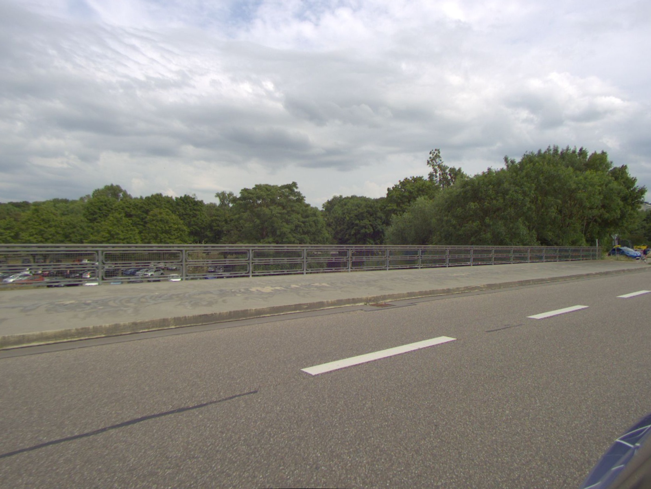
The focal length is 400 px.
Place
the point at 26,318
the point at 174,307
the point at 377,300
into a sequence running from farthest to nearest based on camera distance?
1. the point at 377,300
2. the point at 174,307
3. the point at 26,318

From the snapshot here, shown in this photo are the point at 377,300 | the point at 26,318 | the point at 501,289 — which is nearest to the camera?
the point at 26,318

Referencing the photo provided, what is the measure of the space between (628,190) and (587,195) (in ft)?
16.1

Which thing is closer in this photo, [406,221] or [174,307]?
[174,307]

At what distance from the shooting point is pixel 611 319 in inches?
326

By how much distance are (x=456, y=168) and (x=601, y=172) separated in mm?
22235

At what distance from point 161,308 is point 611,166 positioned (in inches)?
1539

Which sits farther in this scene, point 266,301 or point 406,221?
point 406,221

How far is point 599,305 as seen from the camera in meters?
10.3

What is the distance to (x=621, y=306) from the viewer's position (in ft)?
33.4

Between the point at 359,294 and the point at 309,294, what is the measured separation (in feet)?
4.30

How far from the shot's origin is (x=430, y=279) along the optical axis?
14.3 meters

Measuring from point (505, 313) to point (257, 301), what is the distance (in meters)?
5.35

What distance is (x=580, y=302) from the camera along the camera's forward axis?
35.6ft

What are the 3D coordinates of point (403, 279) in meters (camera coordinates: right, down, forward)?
(2.66, 1.15, 14.04)

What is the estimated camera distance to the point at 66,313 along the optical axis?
6910 millimetres

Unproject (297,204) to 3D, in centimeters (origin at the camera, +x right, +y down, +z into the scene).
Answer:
(-442, -588, 6193)

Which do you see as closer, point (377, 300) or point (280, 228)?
point (377, 300)

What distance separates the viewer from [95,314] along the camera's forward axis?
22.8 ft

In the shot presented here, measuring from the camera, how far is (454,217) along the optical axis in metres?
30.2

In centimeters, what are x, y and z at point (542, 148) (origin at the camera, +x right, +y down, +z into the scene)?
(2034, -870, 3889)

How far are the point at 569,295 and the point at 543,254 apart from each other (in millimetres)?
16676

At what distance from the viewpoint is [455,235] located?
1377 inches
